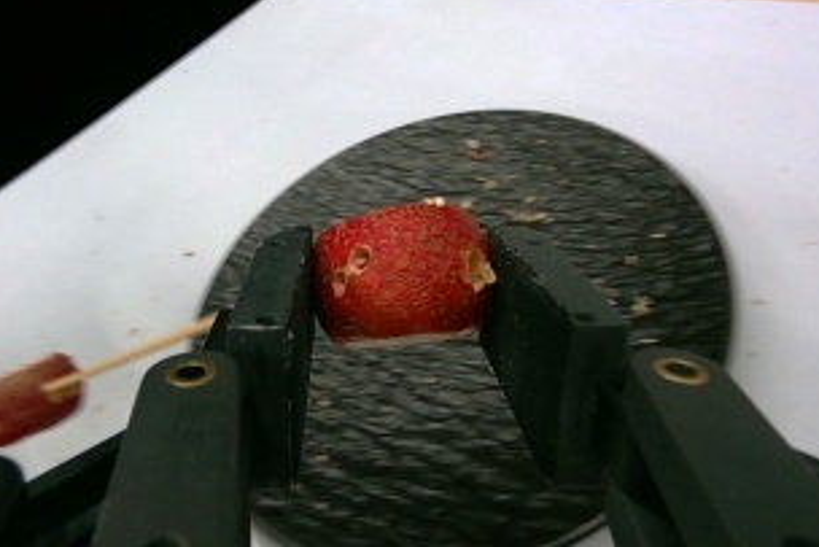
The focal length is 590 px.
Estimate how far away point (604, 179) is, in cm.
23.7
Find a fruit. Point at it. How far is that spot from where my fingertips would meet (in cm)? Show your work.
Where the fingertips would meet: at (398, 257), depth ≈ 11.2 cm
Fruit: at (402, 260), depth ≈ 9.2 cm
Ahead = object depth − fingertip depth = 9.2 − 11.2 = -2.0 cm
Right of the fingertips ≈ -0.1 cm
Down from the fingertips ≈ -0.1 cm
Straight-line distance = √(ahead² + right² + down²) = √((-2.0)² + (-0.1)² + (-0.1)²) = 2.0 cm
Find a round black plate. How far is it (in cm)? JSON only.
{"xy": [418, 467], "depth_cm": 18.9}
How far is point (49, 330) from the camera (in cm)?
34.0
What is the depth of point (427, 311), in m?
0.091
